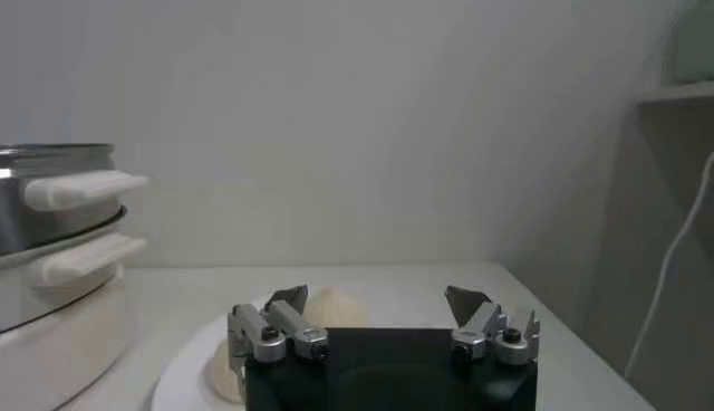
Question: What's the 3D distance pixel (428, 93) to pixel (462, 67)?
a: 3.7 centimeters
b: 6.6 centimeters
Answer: b

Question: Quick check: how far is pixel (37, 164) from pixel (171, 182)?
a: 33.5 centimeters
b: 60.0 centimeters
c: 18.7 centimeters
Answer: a

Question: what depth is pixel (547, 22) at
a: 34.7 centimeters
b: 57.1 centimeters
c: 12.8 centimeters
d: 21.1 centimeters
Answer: b

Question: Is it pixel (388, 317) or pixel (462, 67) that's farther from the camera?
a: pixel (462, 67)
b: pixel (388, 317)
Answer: a

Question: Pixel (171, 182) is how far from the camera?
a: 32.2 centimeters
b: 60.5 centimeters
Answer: b

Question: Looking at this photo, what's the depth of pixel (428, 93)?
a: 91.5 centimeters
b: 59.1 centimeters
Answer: b

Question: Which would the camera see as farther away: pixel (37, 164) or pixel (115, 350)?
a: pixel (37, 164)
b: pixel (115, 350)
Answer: b

